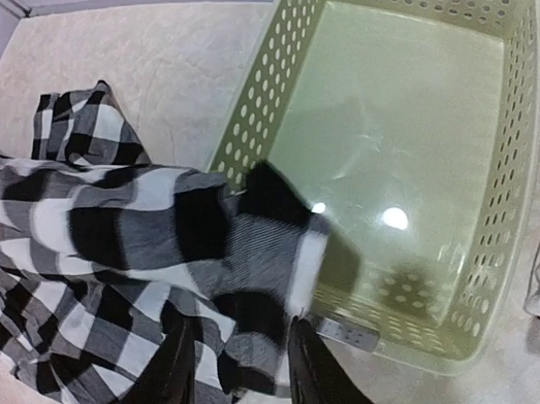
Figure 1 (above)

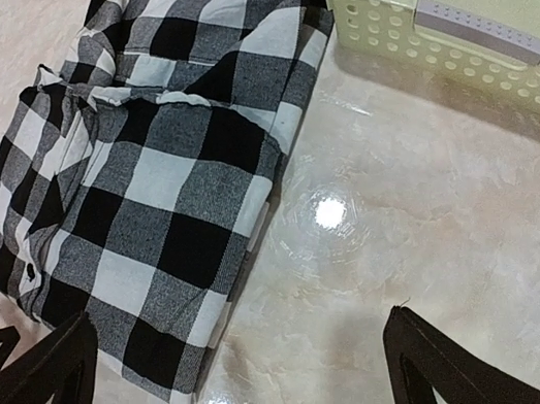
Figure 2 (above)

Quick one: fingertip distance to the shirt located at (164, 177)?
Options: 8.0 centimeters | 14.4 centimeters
14.4 centimeters
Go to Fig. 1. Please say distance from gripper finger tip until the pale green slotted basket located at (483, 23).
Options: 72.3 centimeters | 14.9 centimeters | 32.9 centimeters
32.9 centimeters
